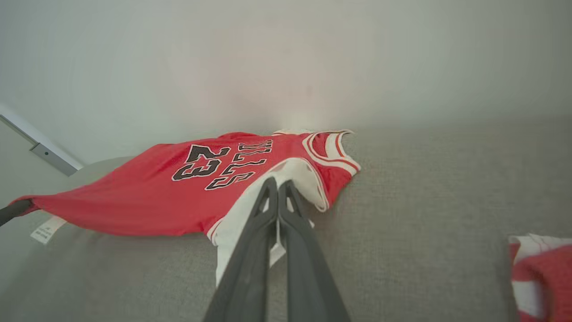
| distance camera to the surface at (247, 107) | 455 mm |
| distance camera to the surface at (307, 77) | 372 mm |
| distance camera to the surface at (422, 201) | 196 mm |
